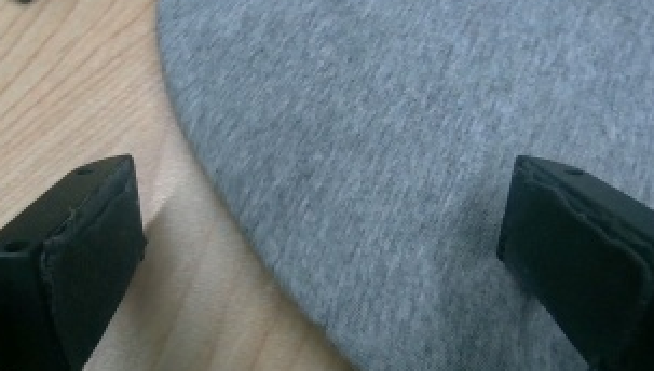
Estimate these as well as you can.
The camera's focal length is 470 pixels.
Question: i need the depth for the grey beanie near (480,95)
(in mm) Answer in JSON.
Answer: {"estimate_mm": 122}

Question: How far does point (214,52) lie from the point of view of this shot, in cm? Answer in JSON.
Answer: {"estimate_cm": 12.0}

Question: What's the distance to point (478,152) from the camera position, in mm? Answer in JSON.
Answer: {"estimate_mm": 115}

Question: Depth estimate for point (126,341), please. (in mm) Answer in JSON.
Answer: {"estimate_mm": 91}

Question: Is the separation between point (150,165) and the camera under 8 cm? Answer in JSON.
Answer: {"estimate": false}

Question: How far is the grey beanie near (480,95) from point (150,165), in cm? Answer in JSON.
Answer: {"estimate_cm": 8.3}

